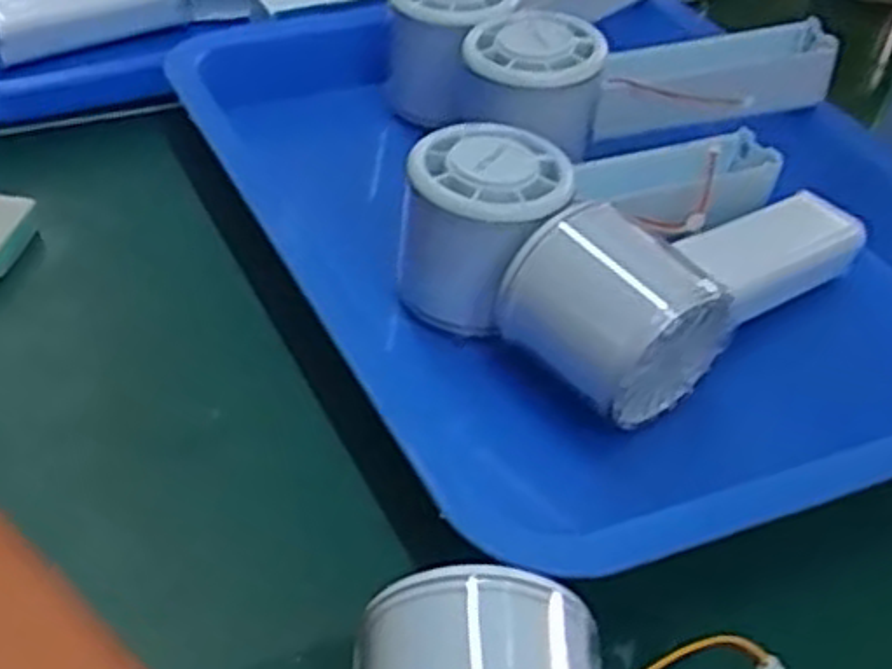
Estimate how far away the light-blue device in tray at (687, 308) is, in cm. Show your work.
Edge pixels: (567, 384), (810, 192)
Actual size ≈ 11.2 cm
Apparent size = √((810 - 567)² + (384 - 192)²) = 310 px
Focal length ≈ 1090 px
Distance = focal length · actual size / apparent size = 1090 · 11.2 / 310 = 39.4 cm
